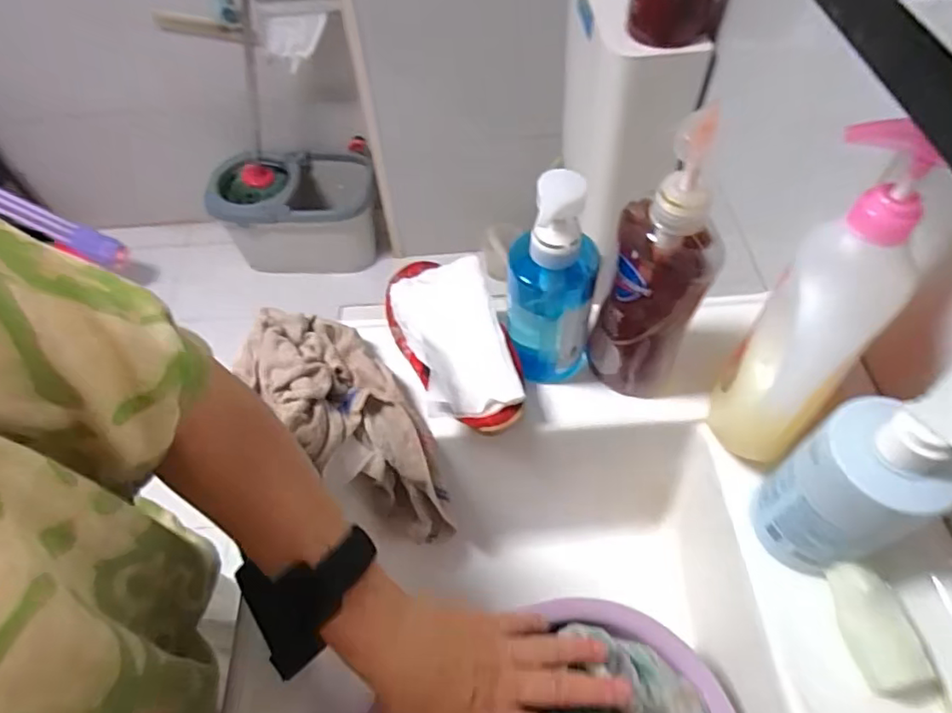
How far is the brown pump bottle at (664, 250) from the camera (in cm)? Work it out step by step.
Opposite edges: (708, 106), (633, 395)
Physical size ≈ 21.6 cm
Size in the image = √((708 − 633)² + (395 − 106)²) = 299 px
Focal length ≈ 580 px
Depth = focal length × physical size ÷ size in the image = 580 × 21.6 ÷ 299 = 41.9 cm
